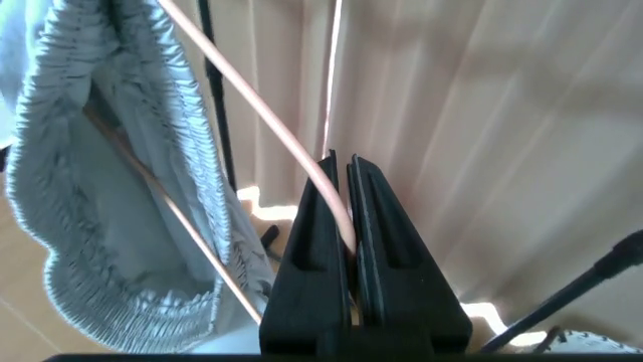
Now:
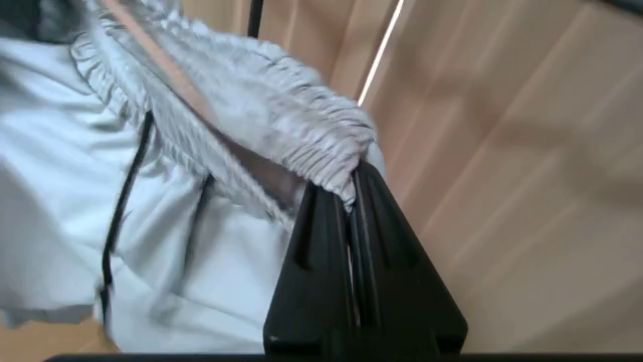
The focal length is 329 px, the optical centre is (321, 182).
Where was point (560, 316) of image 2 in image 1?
[558, 227]
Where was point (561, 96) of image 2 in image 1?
[514, 16]
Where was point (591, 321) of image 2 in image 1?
[586, 225]
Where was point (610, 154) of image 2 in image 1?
[571, 63]
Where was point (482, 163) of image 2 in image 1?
[457, 99]
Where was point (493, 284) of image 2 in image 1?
[493, 210]
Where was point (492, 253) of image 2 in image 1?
[486, 182]
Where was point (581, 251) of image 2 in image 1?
[564, 162]
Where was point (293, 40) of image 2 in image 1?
[256, 21]
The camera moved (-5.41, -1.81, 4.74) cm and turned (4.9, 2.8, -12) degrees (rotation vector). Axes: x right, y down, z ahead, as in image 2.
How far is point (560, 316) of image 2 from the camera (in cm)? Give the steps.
In image 1: (558, 227)
Lens distortion: small
Without the rotation = (558, 227) rotated by (-4.9, -2.8, 12) degrees = (522, 300)
Parallax in x = 522 - 560 = -38 px
Pixels from centre = 522 - 321 = 201 px
Depth = (focal length · move right - pixels from centre · move ahead) / parallax = (329 · (-5.41) - 201 · 4.74) / (-38) = (-1779.89 - 952.74) / (-38) = -2732.63 / (-38) = 71.9 cm
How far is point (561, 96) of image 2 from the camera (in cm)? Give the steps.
In image 1: (514, 16)
Lens distortion: small
Without the rotation = (514, 16) rotated by (-4.9, -2.8, 12) degrees = (513, 93)
Parallax in x = 513 - 561 = -48 px
Pixels from centre = 513 - 321 = 192 px
Depth = (focal length · move right - pixels from centre · move ahead) / parallax = (329 · (-5.41) - 192 · 4.74) / (-48) = (-1779.89 - 910.08) / (-48) = -2689.97 / (-48) = 56.0 cm
